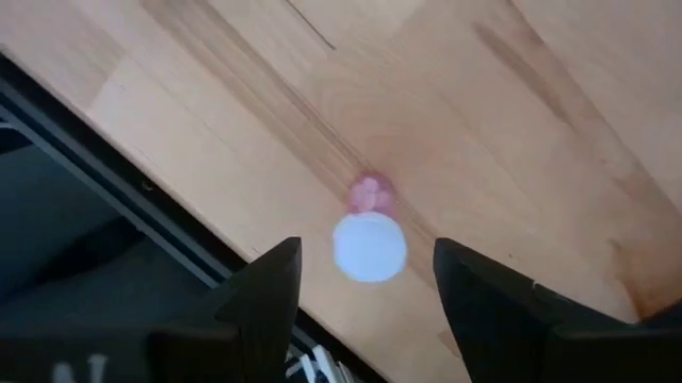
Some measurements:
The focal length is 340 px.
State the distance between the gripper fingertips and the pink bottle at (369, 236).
0.5 inches from the fingertips.
